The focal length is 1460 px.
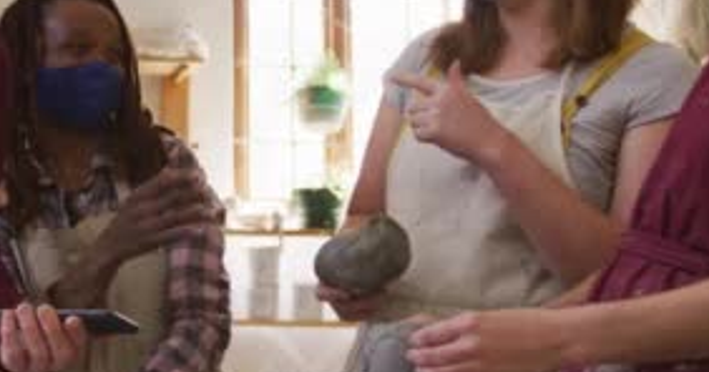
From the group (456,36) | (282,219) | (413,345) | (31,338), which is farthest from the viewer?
(282,219)

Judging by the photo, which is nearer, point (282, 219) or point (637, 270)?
point (637, 270)

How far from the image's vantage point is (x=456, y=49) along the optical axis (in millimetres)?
1999

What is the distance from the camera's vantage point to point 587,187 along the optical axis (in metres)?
1.82

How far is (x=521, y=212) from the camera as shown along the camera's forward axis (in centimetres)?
173

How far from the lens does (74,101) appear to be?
2229 millimetres

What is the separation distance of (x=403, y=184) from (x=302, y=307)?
10.5ft

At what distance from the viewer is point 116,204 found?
2.28 metres

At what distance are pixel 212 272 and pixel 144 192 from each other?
7.5 inches

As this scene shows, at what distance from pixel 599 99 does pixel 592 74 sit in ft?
0.15

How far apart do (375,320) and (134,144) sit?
0.65 metres

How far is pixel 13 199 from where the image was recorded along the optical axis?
225 centimetres

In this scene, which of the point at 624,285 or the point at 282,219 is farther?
the point at 282,219

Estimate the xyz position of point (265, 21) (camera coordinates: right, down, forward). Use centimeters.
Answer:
(-34, -63, 560)

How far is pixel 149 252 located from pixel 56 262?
0.15 m

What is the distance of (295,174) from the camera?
5517 millimetres

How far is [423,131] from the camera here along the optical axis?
1.77m

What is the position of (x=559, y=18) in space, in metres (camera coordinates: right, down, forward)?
(0.26, -0.22, 1.92)

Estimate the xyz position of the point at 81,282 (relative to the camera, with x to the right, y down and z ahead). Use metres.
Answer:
(-0.41, 0.15, 2.17)

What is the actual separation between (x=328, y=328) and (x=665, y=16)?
5.56 feet

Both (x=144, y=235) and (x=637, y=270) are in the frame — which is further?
(x=144, y=235)

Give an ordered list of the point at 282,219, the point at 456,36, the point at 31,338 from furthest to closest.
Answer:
the point at 282,219
the point at 456,36
the point at 31,338

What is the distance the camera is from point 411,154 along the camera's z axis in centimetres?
194
